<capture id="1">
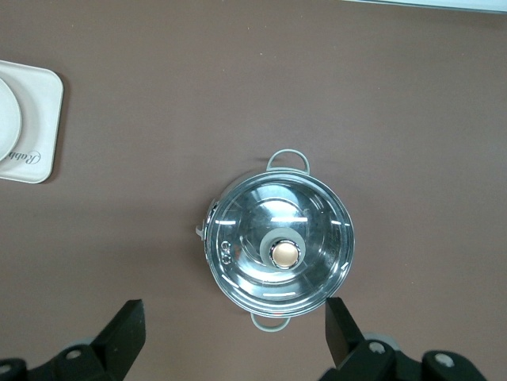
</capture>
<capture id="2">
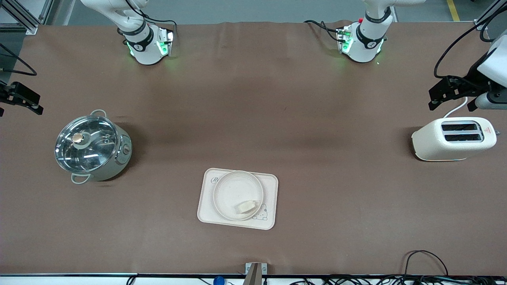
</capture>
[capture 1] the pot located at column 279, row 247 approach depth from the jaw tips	11.0 inches
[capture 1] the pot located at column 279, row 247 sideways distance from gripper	right by 1.9 inches
